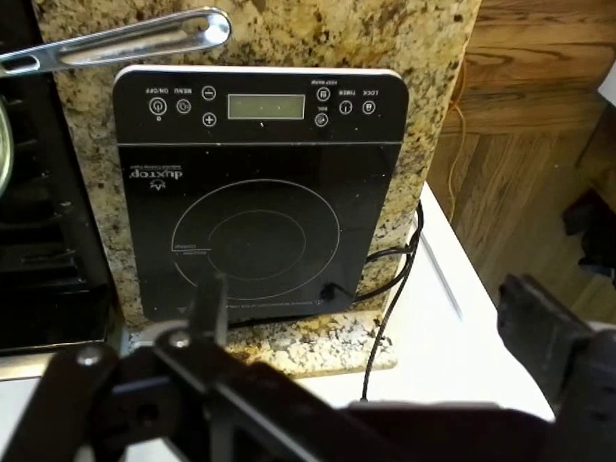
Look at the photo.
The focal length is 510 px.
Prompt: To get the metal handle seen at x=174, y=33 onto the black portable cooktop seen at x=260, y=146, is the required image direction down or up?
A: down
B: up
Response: A: down

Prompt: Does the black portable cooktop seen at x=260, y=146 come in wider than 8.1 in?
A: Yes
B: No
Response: A: Yes

